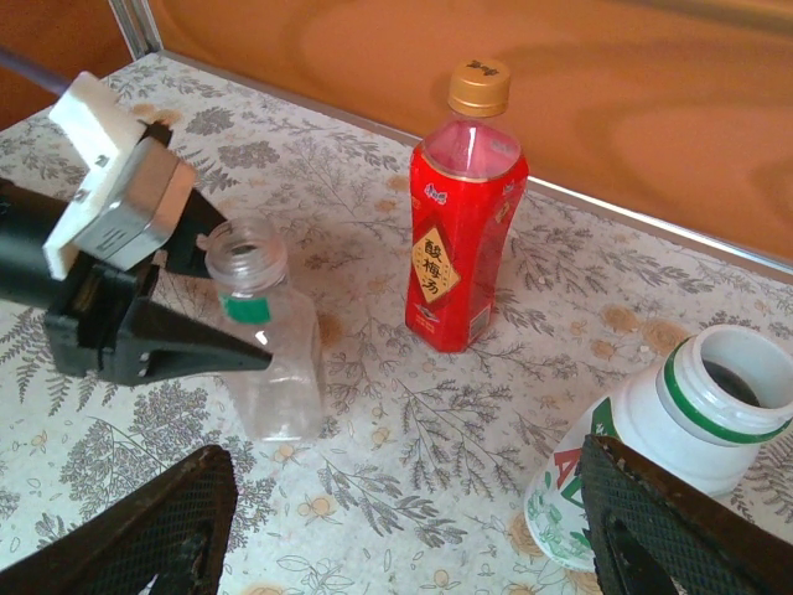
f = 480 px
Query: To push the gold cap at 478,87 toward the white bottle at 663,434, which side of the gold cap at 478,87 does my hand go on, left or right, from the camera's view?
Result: Left
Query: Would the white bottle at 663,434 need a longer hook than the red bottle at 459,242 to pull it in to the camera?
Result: No
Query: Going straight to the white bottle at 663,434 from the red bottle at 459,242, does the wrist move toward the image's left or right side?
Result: Right
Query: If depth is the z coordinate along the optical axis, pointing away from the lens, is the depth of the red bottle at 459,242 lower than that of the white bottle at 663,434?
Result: No
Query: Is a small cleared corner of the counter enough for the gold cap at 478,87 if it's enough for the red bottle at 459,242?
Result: Yes
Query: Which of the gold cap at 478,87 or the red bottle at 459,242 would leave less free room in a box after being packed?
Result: The red bottle
